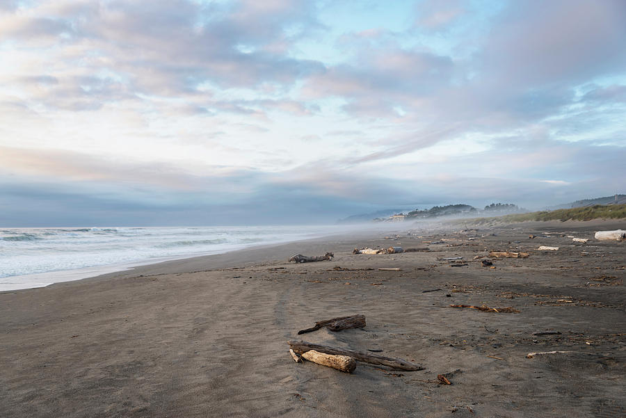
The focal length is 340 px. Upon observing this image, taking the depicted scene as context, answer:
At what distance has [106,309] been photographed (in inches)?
339

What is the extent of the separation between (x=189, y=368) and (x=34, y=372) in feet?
6.74

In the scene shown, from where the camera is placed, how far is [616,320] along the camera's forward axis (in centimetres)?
566

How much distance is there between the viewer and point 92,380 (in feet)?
13.3

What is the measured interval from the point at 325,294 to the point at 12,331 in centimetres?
669

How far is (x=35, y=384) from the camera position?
13.2 ft

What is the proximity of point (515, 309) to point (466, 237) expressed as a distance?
2360 cm

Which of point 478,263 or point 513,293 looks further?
point 478,263

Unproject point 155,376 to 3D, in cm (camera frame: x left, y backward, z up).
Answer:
(187, -409, -199)

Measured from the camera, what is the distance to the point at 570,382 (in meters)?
3.53

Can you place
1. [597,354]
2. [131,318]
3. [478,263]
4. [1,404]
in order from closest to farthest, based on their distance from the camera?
[1,404] < [597,354] < [131,318] < [478,263]

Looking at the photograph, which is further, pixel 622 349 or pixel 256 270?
pixel 256 270

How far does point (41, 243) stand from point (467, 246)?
41062 millimetres

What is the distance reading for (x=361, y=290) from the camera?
939cm

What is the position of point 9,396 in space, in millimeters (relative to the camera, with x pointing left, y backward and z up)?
(3272, -3717, -2024)

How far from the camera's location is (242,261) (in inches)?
786

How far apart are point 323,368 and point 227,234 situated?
191ft

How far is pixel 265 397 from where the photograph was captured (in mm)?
3371

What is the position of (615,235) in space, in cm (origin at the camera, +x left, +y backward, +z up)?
(-1658, -1892, -145)

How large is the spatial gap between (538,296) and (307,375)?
642 centimetres

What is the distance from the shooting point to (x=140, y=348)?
5.23 meters

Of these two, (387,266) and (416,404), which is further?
(387,266)

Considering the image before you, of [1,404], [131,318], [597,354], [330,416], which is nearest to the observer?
[330,416]
